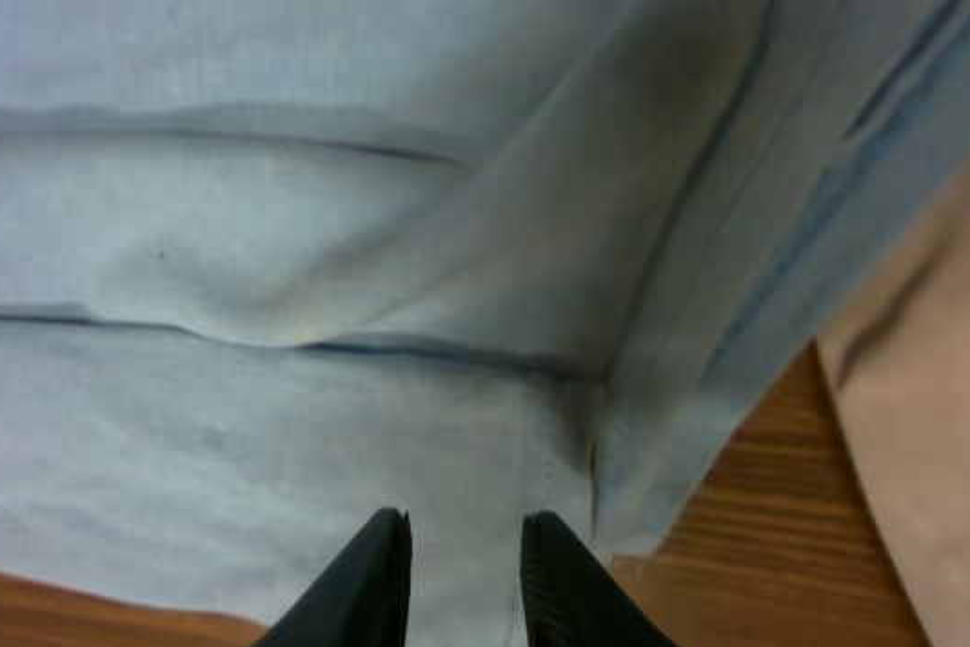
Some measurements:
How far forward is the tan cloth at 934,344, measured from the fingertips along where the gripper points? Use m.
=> 0.019 m
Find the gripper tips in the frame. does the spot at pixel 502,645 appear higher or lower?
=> lower
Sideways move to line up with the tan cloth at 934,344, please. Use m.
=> 0.082 m to the right
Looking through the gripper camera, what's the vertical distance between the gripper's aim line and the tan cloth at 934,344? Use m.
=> 0.026 m up
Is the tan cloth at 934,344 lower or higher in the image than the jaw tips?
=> higher
